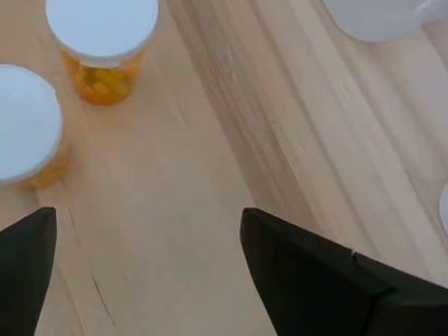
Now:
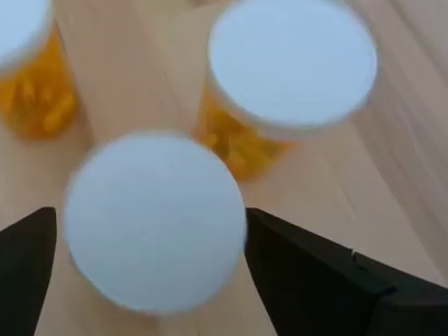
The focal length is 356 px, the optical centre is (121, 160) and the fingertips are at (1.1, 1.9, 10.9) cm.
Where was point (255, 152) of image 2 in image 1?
[111, 80]
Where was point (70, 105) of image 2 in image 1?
out of view
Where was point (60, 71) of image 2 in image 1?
out of view
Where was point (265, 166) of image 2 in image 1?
[120, 90]
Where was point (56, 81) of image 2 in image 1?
out of view
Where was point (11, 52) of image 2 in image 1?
out of view
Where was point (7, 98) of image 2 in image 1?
out of view
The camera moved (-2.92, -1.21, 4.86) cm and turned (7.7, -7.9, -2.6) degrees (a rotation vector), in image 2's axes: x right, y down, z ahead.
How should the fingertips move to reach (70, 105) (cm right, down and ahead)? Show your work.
In image 1: out of view, so can't triangulate
Depth ≈ 16.5 cm
Right of the camera = (x - centre x) · depth / focal length = (70 - 121) · 16.5 / 356 = -2.4 cm
Down from the camera = (y - centre y) · depth / focal length = (105 - 160) · 16.5 / 356 = -2.5 cm
Offset = (right, down, depth) - fingertips = (-2.4, -2.5, 16.5) - (1.1, 1.9, 10.9) = (-3.5, -4.4, 5.6) cm
Between the fingers? no
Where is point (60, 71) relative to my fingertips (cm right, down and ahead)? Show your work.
In image 1: out of view, so can't triangulate
Depth ≈ 14.5 cm
Right of the camera = (x - centre x) · depth / focal length = (60 - 121) · 14.5 / 356 = -2.5 cm
Down from the camera = (y - centre y) · depth / focal length = (71 - 160) · 14.5 / 356 = -3.6 cm
Offset = (right, down, depth) - fingertips = (-2.5, -3.6, 14.5) - (1.1, 1.9, 10.9) = (-3.6, -5.5, 3.6) cm
Between the fingers? no
